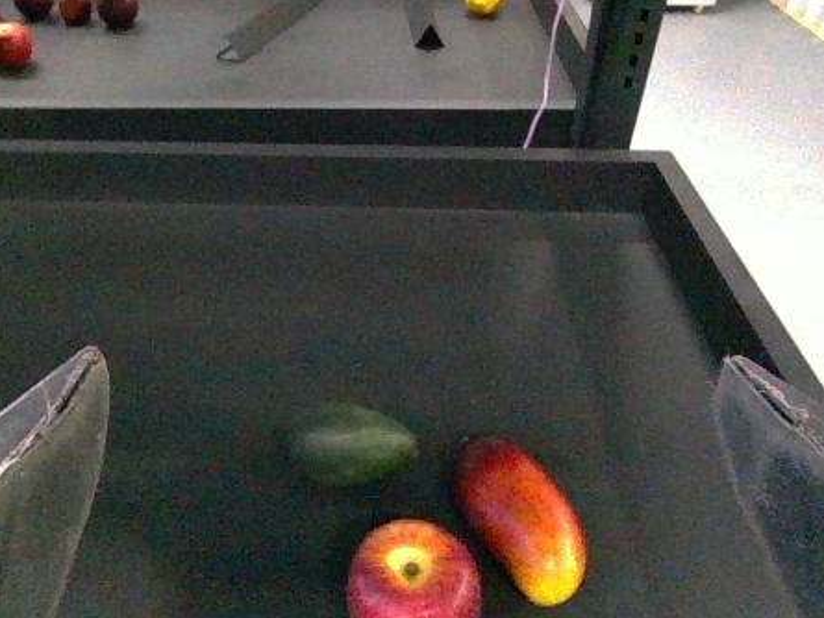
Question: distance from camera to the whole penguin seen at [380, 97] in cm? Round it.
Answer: No whole penguin in this image.

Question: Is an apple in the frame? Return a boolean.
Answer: True

